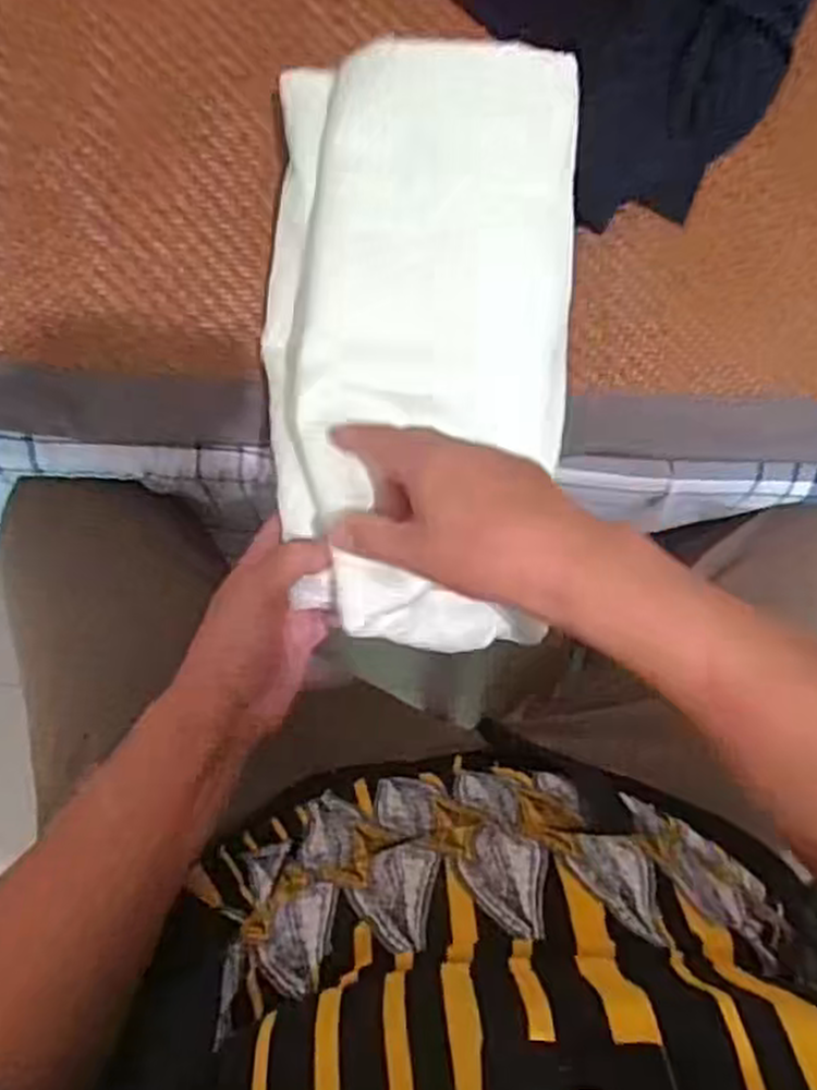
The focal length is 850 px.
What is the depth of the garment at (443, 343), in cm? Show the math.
Opposite edges: (435, 39), (407, 647)
Physical size ≈ 34.8 cm
Size in the image = √((435 − 407)² + (647 − 39)²) = 609 px
Depth = focal length × physical size / size in the image = 850 × 34.8 / 609 = 48.6 cm
